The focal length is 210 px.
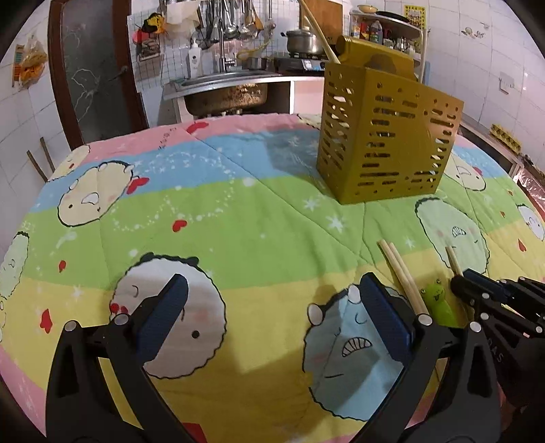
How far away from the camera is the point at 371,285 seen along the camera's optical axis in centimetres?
9.4

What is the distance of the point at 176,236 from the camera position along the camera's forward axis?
0.549 ft

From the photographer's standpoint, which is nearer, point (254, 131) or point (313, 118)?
point (254, 131)

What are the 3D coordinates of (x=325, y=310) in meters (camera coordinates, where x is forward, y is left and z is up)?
(0.126, -0.034, -0.062)

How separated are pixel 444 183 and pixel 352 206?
179mm

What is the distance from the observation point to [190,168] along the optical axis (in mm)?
236

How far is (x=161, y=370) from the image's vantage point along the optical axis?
91 mm

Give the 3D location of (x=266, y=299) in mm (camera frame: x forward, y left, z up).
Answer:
(132, 4, -54)

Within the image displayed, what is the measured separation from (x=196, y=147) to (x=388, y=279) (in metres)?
0.278

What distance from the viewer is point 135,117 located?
1.096 meters

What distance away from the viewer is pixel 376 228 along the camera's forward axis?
0.173 metres

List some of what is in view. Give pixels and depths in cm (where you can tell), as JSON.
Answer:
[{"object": "pot", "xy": [301, 41], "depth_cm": 91.2}, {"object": "colourful quilt", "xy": [238, 222], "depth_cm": 17.9}, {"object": "dark door", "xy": [91, 68]}, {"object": "mustard-yellow slotted utensil holder", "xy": [385, 136], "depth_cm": 15.4}, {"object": "sink", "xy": [231, 91], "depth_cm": 86.7}, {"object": "single chopstick", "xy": [453, 260]}]

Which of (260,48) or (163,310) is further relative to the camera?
(260,48)

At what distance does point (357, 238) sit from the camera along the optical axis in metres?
0.166

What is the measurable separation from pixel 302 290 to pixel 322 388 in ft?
0.225

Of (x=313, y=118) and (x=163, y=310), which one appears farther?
(x=313, y=118)

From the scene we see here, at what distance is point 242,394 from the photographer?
0.286 ft

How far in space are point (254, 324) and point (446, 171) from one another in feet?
1.139
